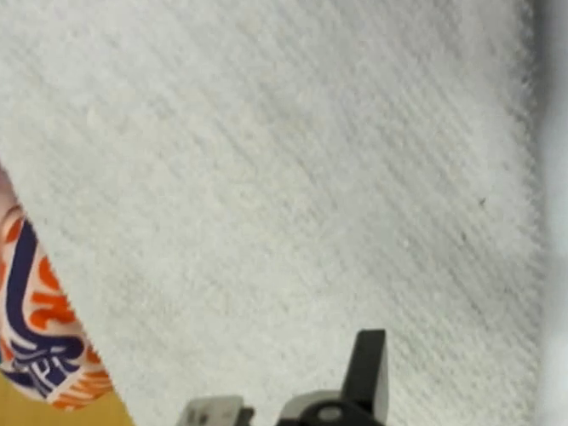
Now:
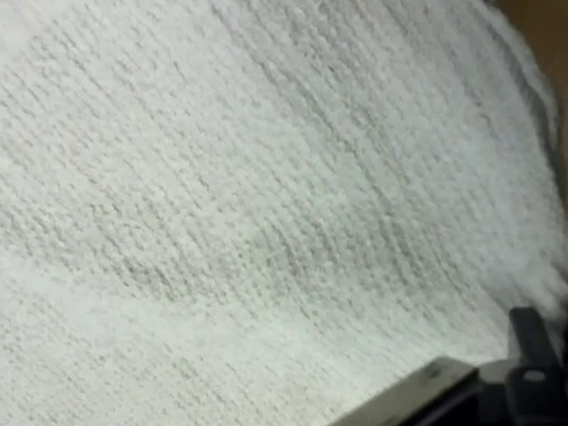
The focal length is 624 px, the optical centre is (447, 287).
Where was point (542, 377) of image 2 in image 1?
on the gripper
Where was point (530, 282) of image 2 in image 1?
moved
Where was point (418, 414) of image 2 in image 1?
on the gripper
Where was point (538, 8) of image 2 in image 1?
out of view
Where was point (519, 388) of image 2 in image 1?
on the gripper
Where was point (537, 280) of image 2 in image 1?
moved
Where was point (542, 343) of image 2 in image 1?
on the gripper
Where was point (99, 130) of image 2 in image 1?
out of view
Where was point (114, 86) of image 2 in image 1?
out of view
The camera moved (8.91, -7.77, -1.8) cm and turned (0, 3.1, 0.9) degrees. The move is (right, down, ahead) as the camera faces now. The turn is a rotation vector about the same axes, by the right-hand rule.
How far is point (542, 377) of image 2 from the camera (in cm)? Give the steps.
In image 1: it moves with the camera, so can't triangulate
Estimated depth ≈ 12.9 cm
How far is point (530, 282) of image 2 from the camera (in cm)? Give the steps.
In image 1: it moved, so can't triangulate
Estimated depth ≈ 17.3 cm
